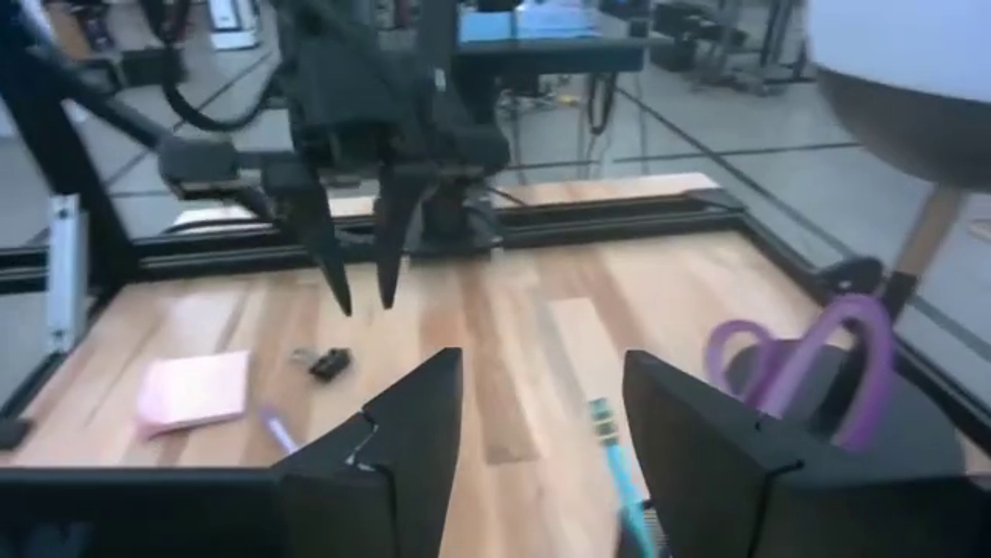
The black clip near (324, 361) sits 432 mm from the camera.
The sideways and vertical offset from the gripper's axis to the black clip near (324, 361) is 160 mm left and 160 mm down.
